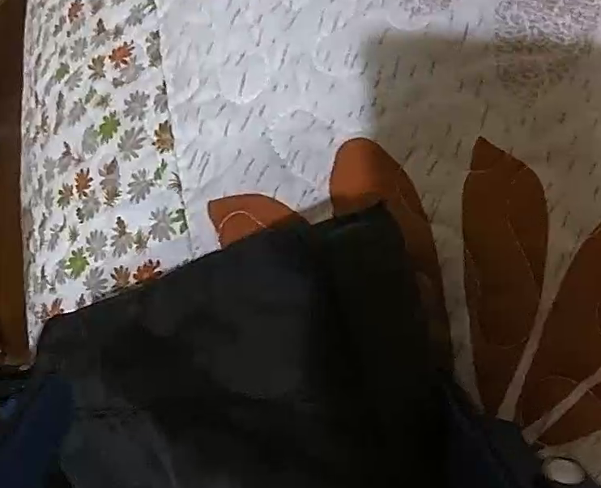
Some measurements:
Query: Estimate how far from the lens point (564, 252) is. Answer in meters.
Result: 0.121 m
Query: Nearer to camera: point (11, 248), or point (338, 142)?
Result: Point (338, 142)
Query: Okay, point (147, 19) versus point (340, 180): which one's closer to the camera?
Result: Point (340, 180)
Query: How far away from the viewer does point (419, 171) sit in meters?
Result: 0.144 m
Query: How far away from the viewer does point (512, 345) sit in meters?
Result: 0.126 m
